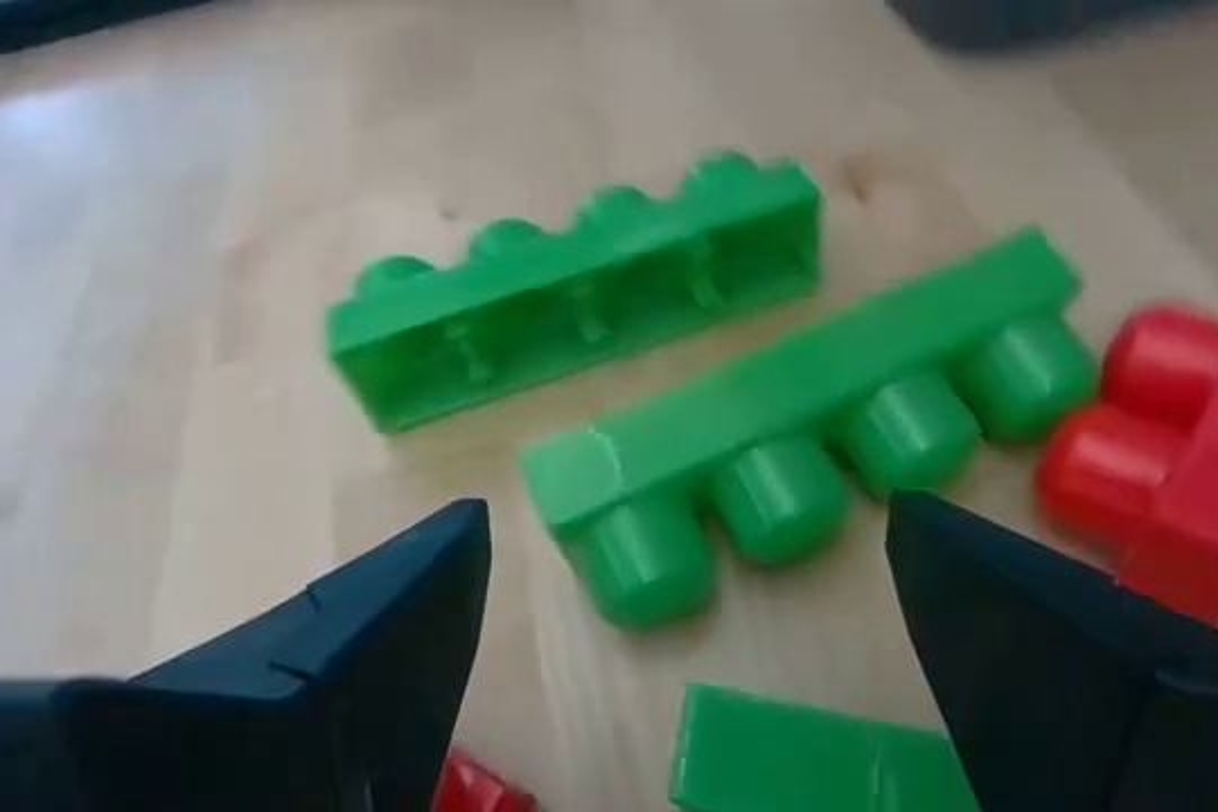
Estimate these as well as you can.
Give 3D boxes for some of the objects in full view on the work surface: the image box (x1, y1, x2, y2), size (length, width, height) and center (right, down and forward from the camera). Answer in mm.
- green toy block: [325, 153, 821, 431], [123, 35, 32], [-8, -32, 195] mm

